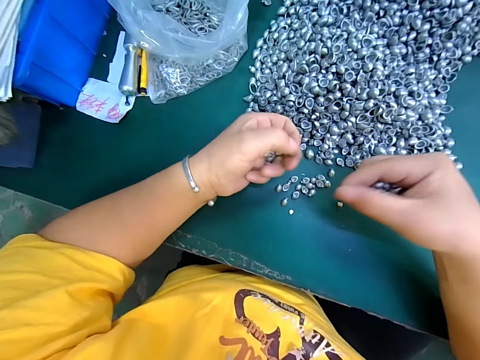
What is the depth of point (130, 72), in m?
0.272
